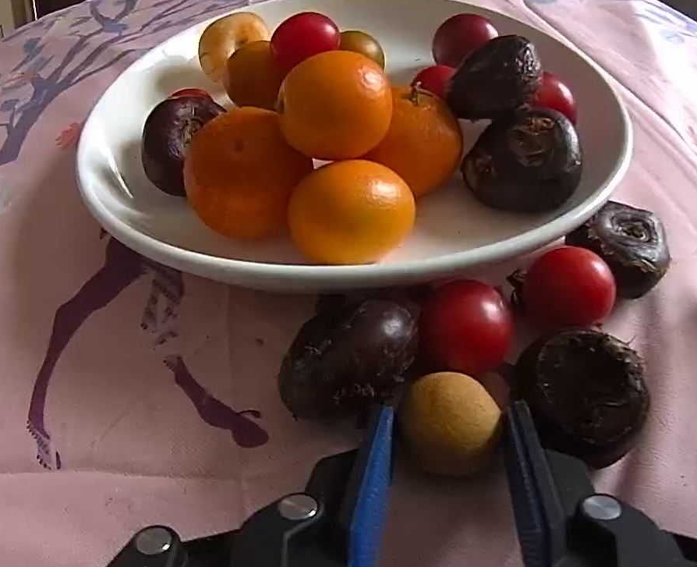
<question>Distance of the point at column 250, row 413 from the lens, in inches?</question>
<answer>Approx. 5.6 in.</answer>
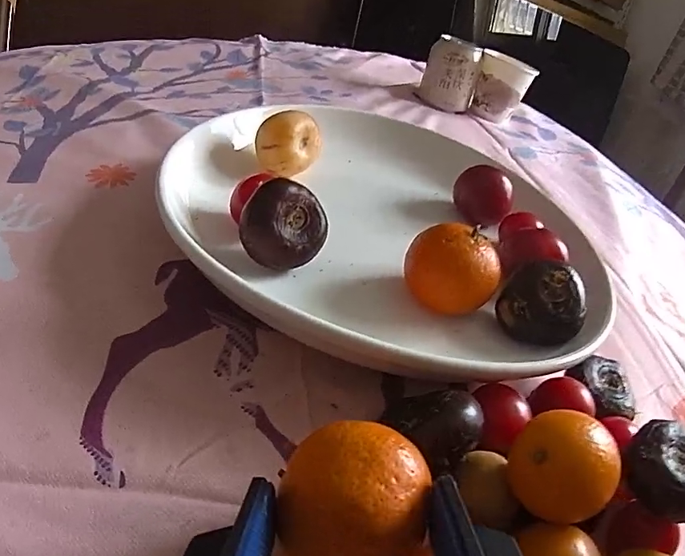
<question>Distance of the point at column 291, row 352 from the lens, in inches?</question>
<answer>Approx. 8.0 in.</answer>
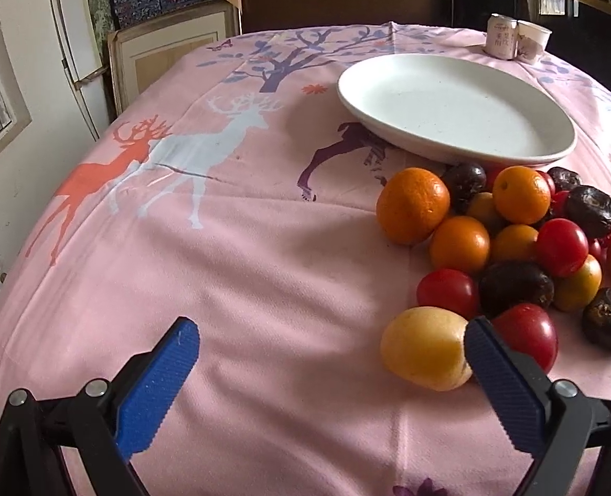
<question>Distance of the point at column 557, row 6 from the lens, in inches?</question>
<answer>Approx. 54.4 in.</answer>
